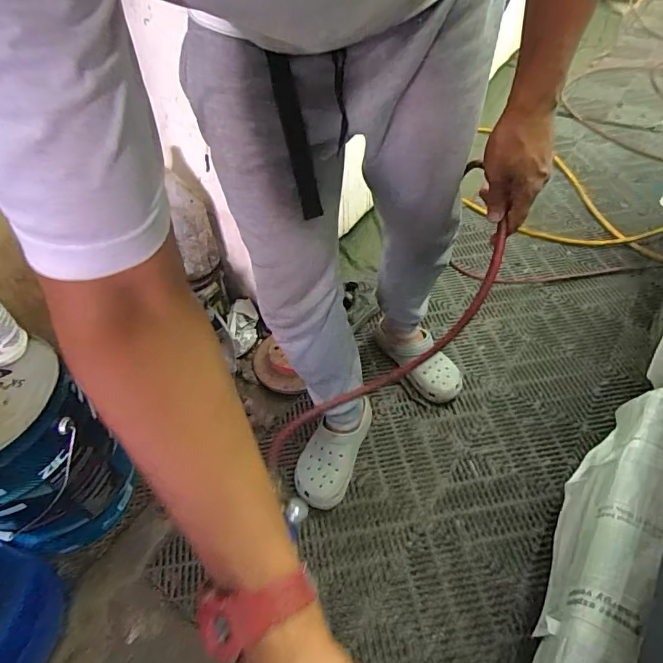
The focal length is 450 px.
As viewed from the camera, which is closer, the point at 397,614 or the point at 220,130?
the point at 220,130

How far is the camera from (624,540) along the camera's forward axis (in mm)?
610

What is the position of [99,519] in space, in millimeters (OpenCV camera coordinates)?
(-476, 387, 871)

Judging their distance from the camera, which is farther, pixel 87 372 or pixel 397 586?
pixel 397 586

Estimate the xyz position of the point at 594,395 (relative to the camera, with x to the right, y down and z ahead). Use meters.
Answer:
(0.633, 0.161, 1.105)

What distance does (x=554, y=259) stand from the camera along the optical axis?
57.72 inches

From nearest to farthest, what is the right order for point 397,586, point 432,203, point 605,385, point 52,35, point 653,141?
1. point 52,35
2. point 432,203
3. point 397,586
4. point 605,385
5. point 653,141

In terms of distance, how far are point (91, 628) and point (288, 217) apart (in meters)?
0.824

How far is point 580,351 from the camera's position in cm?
120.6

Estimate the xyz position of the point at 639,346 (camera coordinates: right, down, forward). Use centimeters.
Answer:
(77.9, 4.4, 117.3)

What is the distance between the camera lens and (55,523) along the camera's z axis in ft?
2.511

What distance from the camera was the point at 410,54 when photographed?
0.529 metres

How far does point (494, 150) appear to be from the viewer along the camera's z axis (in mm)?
516

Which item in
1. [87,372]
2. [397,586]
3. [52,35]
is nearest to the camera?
[52,35]

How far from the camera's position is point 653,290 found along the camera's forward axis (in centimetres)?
127.6

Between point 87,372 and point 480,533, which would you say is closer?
point 87,372

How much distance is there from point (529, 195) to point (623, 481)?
1.491 ft

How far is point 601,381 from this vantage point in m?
1.128

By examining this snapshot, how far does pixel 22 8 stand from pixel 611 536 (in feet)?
2.580

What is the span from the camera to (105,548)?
0.872 meters

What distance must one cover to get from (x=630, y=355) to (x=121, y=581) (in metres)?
1.281

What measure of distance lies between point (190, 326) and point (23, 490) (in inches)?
24.62

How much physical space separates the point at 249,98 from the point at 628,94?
234.2cm
